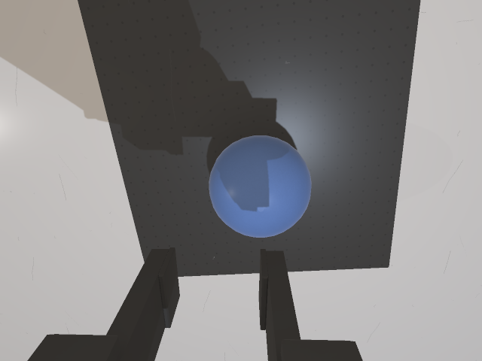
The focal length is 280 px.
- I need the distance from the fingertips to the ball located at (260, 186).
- approximately 5.9 cm
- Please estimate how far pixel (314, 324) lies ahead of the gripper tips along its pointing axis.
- approximately 11.5 cm
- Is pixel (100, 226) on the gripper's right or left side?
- left
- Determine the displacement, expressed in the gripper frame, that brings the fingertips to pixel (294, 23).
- 4.0 cm to the right, 9.8 cm up, 12.1 cm forward
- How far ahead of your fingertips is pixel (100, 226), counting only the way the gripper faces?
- approximately 12.1 cm
